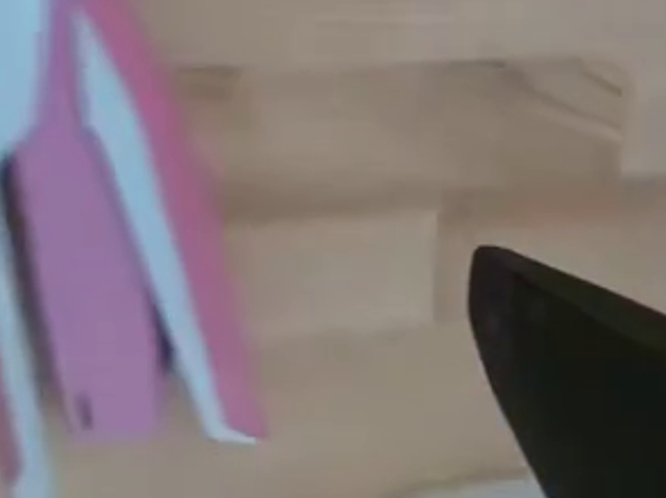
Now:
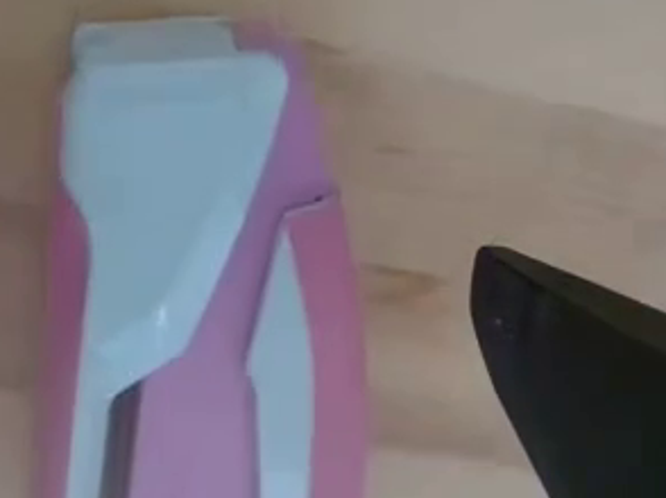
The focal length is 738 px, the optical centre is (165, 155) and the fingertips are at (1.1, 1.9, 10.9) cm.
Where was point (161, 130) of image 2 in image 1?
out of view
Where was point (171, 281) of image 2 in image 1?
[7, 58]
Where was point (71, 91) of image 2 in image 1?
out of view
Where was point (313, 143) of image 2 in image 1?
out of view
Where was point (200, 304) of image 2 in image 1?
[32, 74]
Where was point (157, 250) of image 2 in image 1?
out of view
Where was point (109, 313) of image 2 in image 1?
out of view
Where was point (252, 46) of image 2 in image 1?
out of view
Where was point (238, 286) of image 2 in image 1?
[57, 59]
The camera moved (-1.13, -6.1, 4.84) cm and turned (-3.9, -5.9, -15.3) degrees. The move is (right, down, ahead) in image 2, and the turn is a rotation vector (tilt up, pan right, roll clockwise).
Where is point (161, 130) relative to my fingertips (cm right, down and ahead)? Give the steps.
Same point in image 1: out of view, so can't triangulate
Depth by eye ≈ 11.2 cm
Right of the camera = (x − centre x) × depth ÷ focal length = (161 − 165) × 11.2 ÷ 738 = -0.1 cm
Down from the camera = (y − centre y) × depth ÷ focal length = (130 − 155) × 11.2 ÷ 738 = -0.4 cm
From the fingertips = (right, down, depth) − fingertips = (-0.1, -0.4, 11.2) − (1.1, 1.9, 10.9) = (-1.2, -2.3, 0.3) cm
Would closing now pinch that exact spot? no
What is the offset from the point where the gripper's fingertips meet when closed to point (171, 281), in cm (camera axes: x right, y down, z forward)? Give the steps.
Same point in image 1: (7, 58)
Lens distortion: small
Without the rotation = (7, 58) rotated by (3.9, 5.9, 15.3) degrees = (120, -20)
Disparity in y = -20 − 281 = -301 px
Pixels from centre = -20 − 155 = -175 px
Depth = (focal length × move down − pixels from centre × move ahead) ÷ disparity = (738 × (-6.1) − (-175) × 4.84) ÷ (-301) = (-4501.8 − (-847)) ÷ (-301) = -3654.8 ÷ (-301) = 12.1 cm
Right of the camera = (x − centre x) × depth ÷ focal length = (171 − 165) × 12.1 ÷ 738 = 0.1 cm
Down from the camera = (y − centre y) × depth ÷ focal length = (281 − 155) × 12.1 ÷ 738 = 2.1 cm
From the fingertips = (right, down, depth) − fingertips = (0.1, 2.1, 12.1) − (1.1, 1.9, 10.9) = (-1.0, 0.2, 1.2) cm
Would closing now pinch that exact spot? maybe
